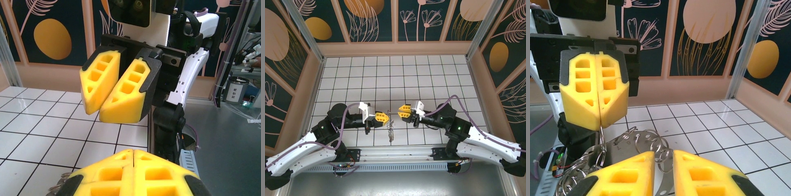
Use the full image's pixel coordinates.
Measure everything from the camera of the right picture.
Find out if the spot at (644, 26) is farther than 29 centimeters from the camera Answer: Yes.
